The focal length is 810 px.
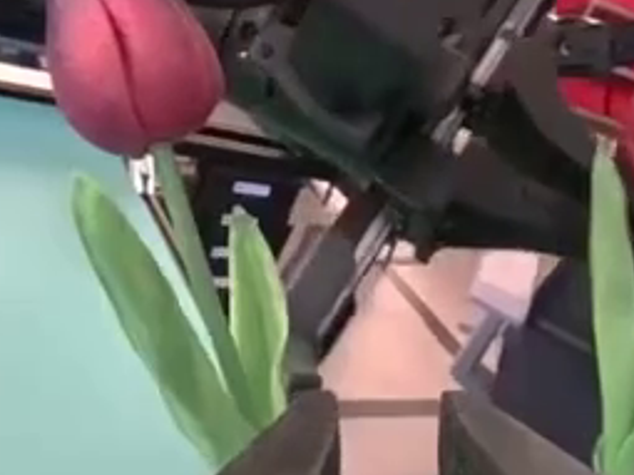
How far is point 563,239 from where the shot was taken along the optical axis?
0.879 feet

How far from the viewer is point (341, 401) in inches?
82.39

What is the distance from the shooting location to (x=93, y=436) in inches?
17.88

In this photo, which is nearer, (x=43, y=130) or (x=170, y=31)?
(x=170, y=31)

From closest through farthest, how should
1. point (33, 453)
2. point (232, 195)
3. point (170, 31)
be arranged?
point (170, 31), point (33, 453), point (232, 195)

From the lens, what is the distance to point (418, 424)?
212.0cm

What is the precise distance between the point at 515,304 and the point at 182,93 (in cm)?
115.0

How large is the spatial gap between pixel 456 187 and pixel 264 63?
7.4 centimetres

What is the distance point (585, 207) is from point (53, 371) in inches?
13.66

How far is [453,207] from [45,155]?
1.835ft

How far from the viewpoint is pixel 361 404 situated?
6.934ft

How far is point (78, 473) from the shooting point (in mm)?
426

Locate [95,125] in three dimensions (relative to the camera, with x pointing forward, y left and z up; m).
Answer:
(0.157, 0.042, 0.021)

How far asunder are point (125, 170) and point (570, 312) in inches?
38.53

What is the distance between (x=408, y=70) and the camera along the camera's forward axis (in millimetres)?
238

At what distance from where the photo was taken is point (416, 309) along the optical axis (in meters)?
2.75

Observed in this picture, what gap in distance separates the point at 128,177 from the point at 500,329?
35.51 inches

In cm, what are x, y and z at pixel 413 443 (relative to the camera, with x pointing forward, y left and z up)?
(203.4, -24.8, -53.0)

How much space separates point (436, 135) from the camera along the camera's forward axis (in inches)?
10.39

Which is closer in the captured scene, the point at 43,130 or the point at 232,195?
the point at 43,130

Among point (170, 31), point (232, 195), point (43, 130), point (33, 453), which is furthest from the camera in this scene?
point (232, 195)

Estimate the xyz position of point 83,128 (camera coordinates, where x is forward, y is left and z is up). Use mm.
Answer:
(159, 46, 21)

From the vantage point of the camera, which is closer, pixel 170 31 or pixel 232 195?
pixel 170 31
